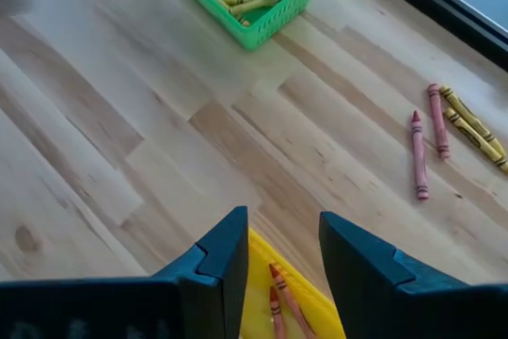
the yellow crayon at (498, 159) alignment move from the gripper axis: right: 222 millimeters, down: 40 millimeters
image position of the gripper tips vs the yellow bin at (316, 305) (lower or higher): higher
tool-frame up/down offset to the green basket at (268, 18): up: 89 millimeters
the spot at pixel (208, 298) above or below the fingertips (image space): below
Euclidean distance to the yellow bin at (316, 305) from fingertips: 197 millimeters
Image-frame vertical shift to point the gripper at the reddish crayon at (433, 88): up
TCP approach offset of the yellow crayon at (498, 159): 188 millimeters
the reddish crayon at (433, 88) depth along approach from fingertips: 232 millimeters
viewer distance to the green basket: 292 millimeters
